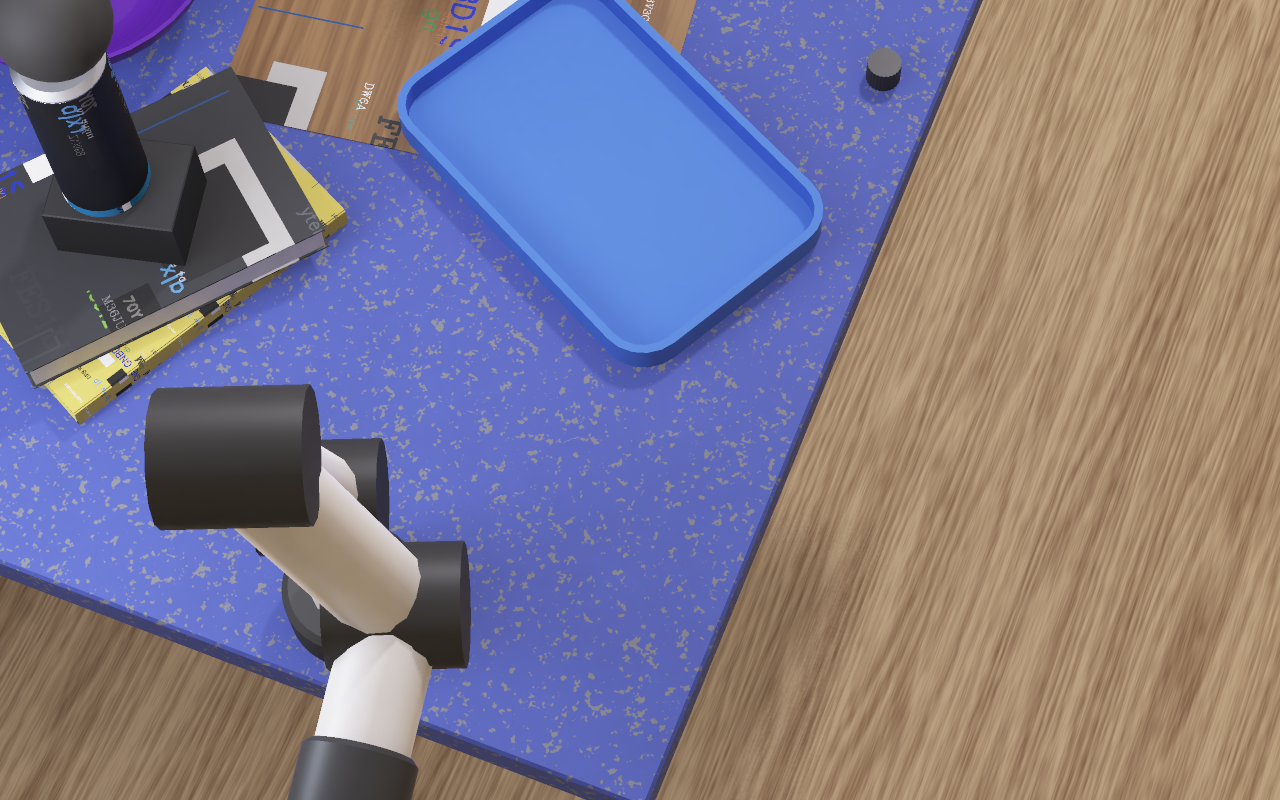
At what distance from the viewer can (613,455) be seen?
1541 mm

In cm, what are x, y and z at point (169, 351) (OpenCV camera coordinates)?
(-28.4, -2.9, 157.0)

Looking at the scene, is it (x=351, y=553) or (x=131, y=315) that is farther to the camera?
(x=131, y=315)

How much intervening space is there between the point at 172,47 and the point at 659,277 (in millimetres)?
358

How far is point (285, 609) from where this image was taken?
4.824 feet

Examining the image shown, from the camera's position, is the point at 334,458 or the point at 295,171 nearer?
the point at 334,458

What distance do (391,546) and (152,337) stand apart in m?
0.436

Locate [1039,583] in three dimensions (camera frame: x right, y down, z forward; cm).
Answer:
(36.2, 16.6, 235.5)

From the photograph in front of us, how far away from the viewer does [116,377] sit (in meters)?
1.554

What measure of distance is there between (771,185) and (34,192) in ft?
1.483

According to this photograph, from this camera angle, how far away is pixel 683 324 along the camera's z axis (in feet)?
5.162

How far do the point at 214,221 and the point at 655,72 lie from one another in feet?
0.971

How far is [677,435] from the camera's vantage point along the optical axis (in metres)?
1.546

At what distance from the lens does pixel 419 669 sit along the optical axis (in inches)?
47.64

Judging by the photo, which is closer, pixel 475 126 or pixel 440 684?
pixel 440 684

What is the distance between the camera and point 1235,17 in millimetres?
2612

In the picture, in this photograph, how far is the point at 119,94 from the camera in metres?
1.452
